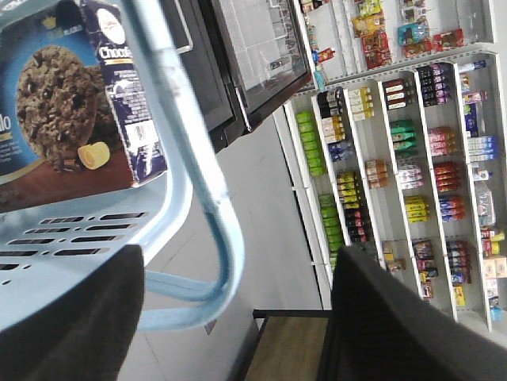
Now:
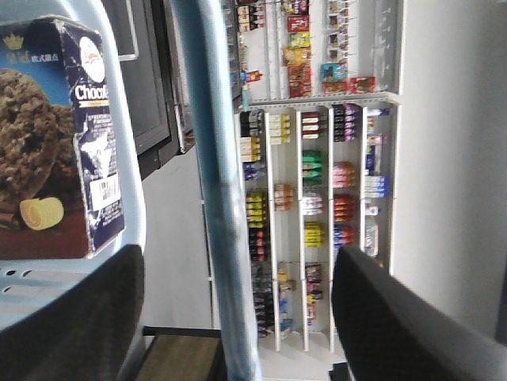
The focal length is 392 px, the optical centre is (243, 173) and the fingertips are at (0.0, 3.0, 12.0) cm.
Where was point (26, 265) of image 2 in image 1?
[96, 204]
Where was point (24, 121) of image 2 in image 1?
[69, 84]
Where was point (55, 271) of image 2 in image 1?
[122, 212]
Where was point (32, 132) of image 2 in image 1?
[76, 92]
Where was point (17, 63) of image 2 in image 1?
[55, 39]
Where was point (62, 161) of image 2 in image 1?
[101, 111]
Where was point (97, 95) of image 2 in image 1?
[119, 54]
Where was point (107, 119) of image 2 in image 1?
[132, 74]
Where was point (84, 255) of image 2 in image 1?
[130, 184]
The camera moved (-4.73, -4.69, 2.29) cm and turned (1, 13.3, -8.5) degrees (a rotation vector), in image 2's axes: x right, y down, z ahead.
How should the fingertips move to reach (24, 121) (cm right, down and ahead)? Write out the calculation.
Match in image 1: (69, 84)
Lens distortion: small
With the camera's turn undone = (69, 84) rotated by (-1, -13.3, 8.5) degrees = (-35, 44)
Disparity in y = 44 - 121 = -77 px
Pixels from centre = 44 - 173 = -129 px
Depth = (focal length * move down - pixels from centre * move ahead) / disparity = (392 * (-4.69) - (-129) * 2.29) / (-77) = (-1838.48 - (-295.41)) / (-77) = -1543.07 / (-77) = 20.0 cm
Right of the camera ≈ -11.0 cm
Down from the camera ≈ -2.6 cm
Offset = (right, down, depth) - fingertips = (-11.0, -2.6, 20.0) - (0.0, 3.0, 12.0) = (-11.0, -5.6, 8.0) cm
Would closing now pinch that exact spot? no
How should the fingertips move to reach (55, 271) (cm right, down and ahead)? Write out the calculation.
Match in image 1: (122, 212)
Lens distortion: small
With the camera's turn undone = (122, 212) rotated by (-1, -13.3, 8.5) degrees = (7, 196)
Disparity in y = 196 - 271 = -75 px
Pixels from centre = 196 - 173 = 23 px
Depth = (focal length * move down - pixels from centre * move ahead) / disparity = (392 * (-4.69) - 23 * 2.29) / (-75) = (-1838.48 - 52.67) / (-75) = -1891.15 / (-75) = 25.2 cm
Right of the camera = (x - centre x) * depth / focal length = (55 - 243) * 25.2 / 392 = -12.1 cm
Down from the camera = (y - centre y) * depth / focal length = (271 - 173) * 25.2 / 392 = 6.3 cm
Offset = (right, down, depth) - fingertips = (-12.1, 6.3, 25.2) - (0.0, 3.0, 12.0) = (-12.1, 3.3, 13.2) cm
Would closing now pinch that exact spot? no
